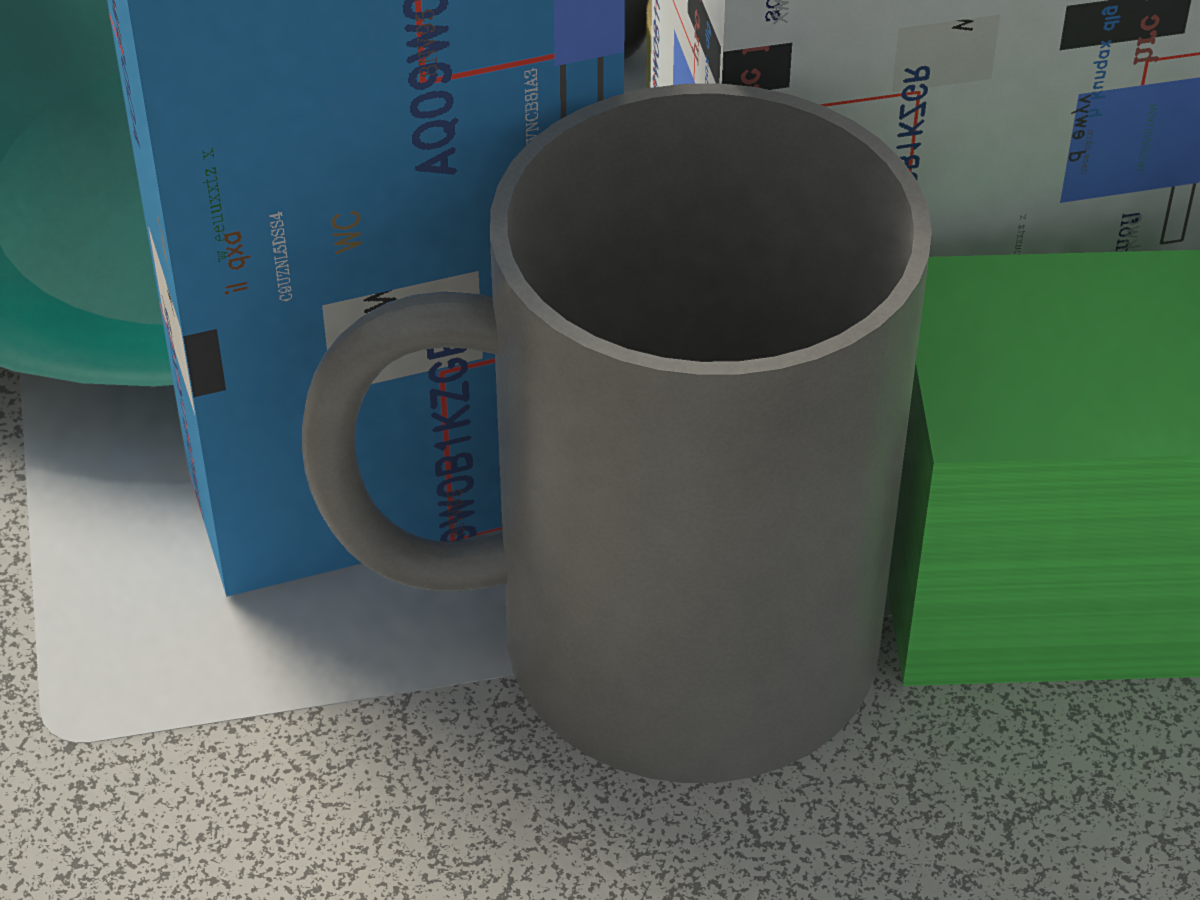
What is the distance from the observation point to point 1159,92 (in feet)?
1.61

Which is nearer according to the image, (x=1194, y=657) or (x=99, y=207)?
(x=1194, y=657)

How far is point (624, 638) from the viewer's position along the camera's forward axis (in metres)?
0.47

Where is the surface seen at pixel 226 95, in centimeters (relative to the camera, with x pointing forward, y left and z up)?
(43.5, 6.5, 6.1)

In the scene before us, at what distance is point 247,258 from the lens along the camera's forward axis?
462 mm

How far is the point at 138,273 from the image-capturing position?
1.931 feet

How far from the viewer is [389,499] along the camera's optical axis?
519mm

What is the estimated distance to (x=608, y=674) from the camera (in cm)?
47.4

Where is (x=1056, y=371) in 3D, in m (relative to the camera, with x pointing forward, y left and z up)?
(0.478, -0.087, 0.015)

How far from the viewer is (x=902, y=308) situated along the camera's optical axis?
0.42m

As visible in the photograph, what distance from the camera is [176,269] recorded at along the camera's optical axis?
458 mm

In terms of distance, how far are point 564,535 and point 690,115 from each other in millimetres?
82

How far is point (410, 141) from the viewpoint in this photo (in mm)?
455

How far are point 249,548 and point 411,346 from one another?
0.09 meters

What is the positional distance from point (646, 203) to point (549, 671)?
92 mm

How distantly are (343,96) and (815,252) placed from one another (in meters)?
0.10

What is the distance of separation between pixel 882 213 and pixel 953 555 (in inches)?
2.73

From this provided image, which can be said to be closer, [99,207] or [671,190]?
[671,190]

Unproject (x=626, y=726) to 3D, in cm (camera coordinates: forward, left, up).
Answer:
(48.3, -0.5, -5.3)

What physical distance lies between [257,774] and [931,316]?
0.16 meters
